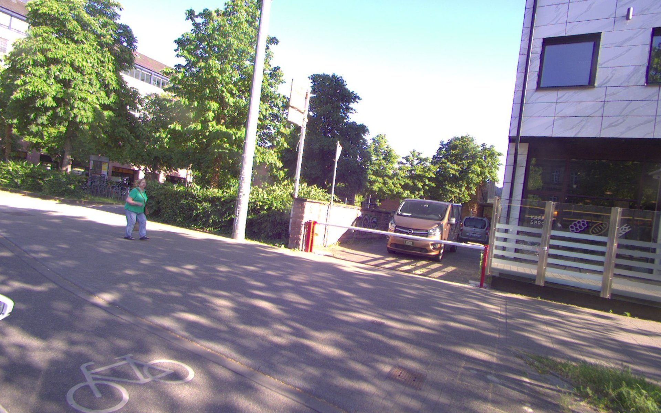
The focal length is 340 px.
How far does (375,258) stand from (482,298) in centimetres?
422

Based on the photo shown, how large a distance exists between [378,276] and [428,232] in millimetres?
3517

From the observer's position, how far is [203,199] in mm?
13000

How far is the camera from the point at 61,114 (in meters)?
17.6

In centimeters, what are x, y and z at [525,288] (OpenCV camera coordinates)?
(445, 161, 784)

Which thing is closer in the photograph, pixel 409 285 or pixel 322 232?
pixel 409 285

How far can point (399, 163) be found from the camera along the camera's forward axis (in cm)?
3635

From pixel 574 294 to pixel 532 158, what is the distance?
6.09 metres

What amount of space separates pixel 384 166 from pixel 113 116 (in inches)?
876

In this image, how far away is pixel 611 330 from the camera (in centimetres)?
569

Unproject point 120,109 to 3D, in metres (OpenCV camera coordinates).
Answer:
(-12.79, -6.20, 20.57)

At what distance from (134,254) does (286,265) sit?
3244 millimetres

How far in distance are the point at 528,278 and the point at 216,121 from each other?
12.4 metres

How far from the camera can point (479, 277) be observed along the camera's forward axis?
9.15m

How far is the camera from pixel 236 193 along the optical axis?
1303 cm

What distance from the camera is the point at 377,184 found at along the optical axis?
33085 millimetres

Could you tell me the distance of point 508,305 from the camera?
21.8 feet

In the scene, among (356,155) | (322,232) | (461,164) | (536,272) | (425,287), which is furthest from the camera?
(461,164)

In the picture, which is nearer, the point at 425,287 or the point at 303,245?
the point at 425,287

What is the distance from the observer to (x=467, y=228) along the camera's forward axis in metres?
21.5

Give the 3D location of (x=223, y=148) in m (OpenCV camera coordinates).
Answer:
(-4.10, -2.45, 12.86)

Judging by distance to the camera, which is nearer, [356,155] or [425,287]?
[425,287]

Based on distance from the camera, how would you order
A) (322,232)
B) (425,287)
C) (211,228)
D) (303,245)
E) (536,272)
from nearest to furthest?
1. (425,287)
2. (536,272)
3. (303,245)
4. (322,232)
5. (211,228)
